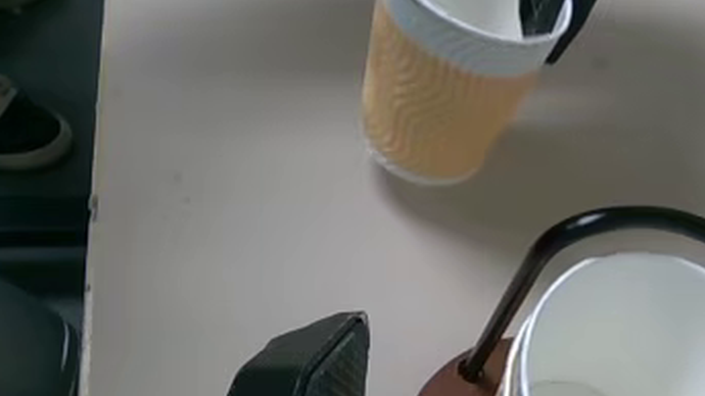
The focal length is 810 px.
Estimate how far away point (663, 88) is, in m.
0.39
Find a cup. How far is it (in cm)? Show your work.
Pixel: (454, 64)
Endpoints: (372, 30), (551, 52)
Span in pixels = sqrt((551 - 372)**2 + (52 - 30)**2) = 180 px
Real span ~ 6.3 cm
Depth = focal length * real span / span in pixels = 810 * 6.3 / 180 = 28.4 cm
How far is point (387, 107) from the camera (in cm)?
30.4
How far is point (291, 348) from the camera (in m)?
0.09
